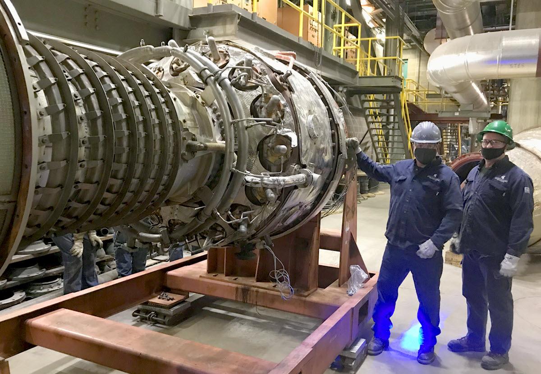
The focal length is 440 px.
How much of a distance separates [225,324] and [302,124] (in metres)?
1.94

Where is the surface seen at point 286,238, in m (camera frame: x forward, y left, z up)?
(3.30, -0.12, -0.38)

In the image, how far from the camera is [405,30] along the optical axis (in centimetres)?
1587

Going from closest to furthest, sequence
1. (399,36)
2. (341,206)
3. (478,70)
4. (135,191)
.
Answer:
(135,191)
(478,70)
(341,206)
(399,36)

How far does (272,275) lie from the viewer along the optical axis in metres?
3.48

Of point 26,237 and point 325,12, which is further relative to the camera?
point 325,12

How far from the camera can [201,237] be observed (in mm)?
2332

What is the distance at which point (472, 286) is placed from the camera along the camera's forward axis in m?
3.27

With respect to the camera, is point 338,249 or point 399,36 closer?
point 338,249

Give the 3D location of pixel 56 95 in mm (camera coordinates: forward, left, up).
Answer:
(1368, 659, 282)

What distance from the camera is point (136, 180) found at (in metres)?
1.75

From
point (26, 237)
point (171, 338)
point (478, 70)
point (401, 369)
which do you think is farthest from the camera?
point (478, 70)

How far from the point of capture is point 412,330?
3.61m

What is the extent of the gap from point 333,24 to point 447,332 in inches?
343

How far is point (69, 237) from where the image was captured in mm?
3572

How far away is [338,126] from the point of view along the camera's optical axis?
116 inches

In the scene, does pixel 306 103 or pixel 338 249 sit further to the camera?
pixel 338 249

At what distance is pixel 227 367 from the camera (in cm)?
204

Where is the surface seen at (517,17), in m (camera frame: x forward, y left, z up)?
(7.90, -4.40, 3.02)

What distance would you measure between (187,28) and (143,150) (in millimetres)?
3523

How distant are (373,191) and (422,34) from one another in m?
8.32

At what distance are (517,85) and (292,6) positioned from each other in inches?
175

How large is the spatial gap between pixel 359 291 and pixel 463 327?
1.15 m
